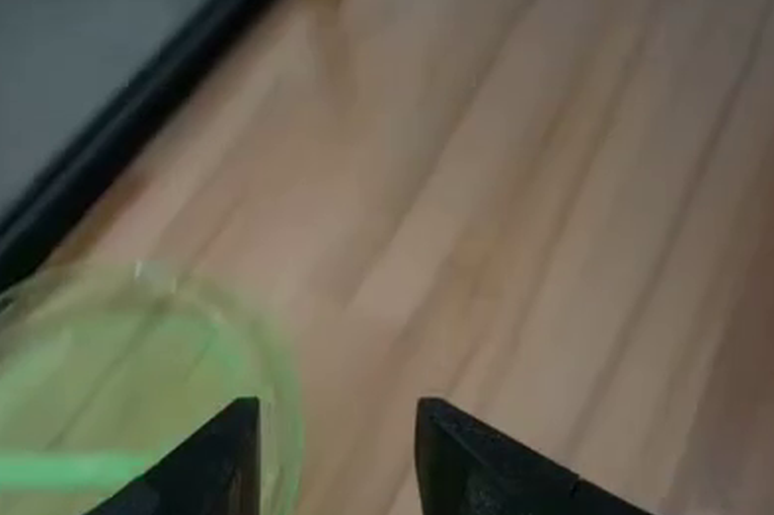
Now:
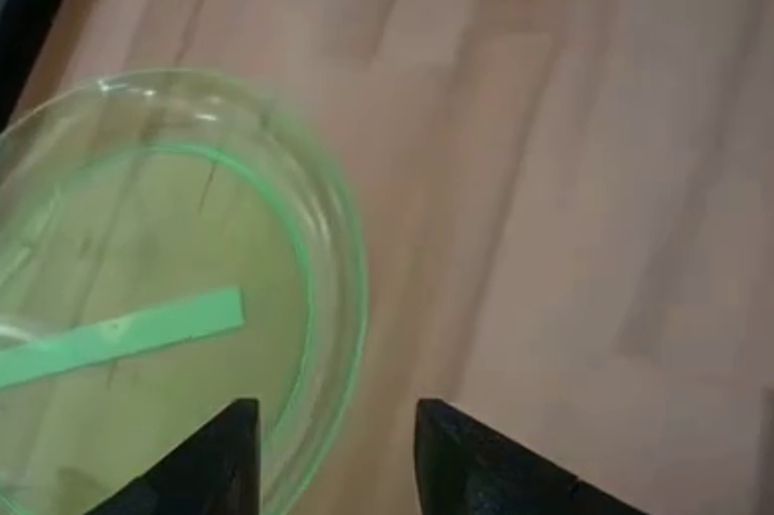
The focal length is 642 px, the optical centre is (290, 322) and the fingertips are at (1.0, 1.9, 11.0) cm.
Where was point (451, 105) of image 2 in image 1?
[398, 358]
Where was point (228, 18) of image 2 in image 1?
[244, 241]
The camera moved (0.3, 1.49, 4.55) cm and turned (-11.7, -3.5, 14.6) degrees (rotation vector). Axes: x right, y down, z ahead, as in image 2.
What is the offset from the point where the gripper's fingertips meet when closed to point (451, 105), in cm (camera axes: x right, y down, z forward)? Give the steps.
Same point in image 1: (398, 358)
Lens distortion: small
Without the rotation = (398, 358) rotated by (11.7, 3.5, -14.6) degrees = (429, 193)
Parallax in y = 193 − 105 = 88 px
Pixels from centre = 193 − 322 = -129 px
Depth = (focal length × move down − pixels from centre × move ahead) / parallax = (642 × 1.49 − (-129) × 4.55) / 88 = (956.58 − (-586.95)) / 88 = 1543.53 / 88 = 17.5 cm
Right of the camera = (x − centre x) × depth / focal length = (451 − 290) × 17.5 / 642 = 4.4 cm
Down from the camera = (y − centre y) × depth / focal length = (105 − 322) × 17.5 / 642 = -5.9 cm
From the fingertips = (right, down, depth) − fingertips = (4.4, -5.9, 17.5) − (1.0, 1.9, 11.0) = (3.4, -7.8, 6.5) cm
Between the fingers? no
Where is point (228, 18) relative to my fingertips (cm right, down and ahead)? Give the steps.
Same point in image 1: (244, 241)
Lens distortion: small
Without the rotation = (244, 241) rotated by (11.7, 3.5, -14.6) degrees = (245, 114)
Parallax in y = 114 − 18 = 96 px
Pixels from centre = 114 − 322 = -208 px
Depth = (focal length × move down − pixels from centre × move ahead) / parallax = (642 × 1.49 − (-208) × 4.55) / 96 = (956.58 − (-946.4)) / 96 = 1902.98 / 96 = 19.8 cm
Right of the camera = (x − centre x) × depth / focal length = (228 − 290) × 19.8 / 642 = -1.9 cm
Down from the camera = (y − centre y) × depth / focal length = (18 − 322) × 19.8 / 642 = -9.4 cm
From the fingertips = (right, down, depth) − fingertips = (-1.9, -9.4, 19.8) − (1.0, 1.9, 11.0) = (-2.9, -11.3, 8.8) cm
Between the fingers? no
